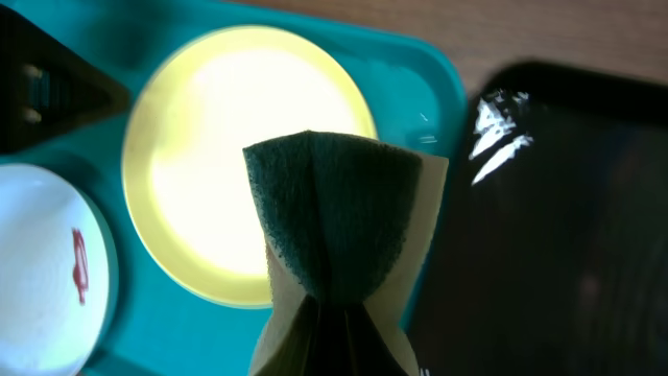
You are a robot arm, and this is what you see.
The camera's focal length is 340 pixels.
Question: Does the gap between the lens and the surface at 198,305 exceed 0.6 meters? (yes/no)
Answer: no

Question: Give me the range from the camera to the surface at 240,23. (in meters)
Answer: It's roughly 0.241 meters from the lens.

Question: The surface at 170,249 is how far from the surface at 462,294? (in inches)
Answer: I'd say 8.3 inches.

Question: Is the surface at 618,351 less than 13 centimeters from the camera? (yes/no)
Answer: no

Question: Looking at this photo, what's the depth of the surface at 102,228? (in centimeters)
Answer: Roughly 26.5 centimeters from the viewpoint.

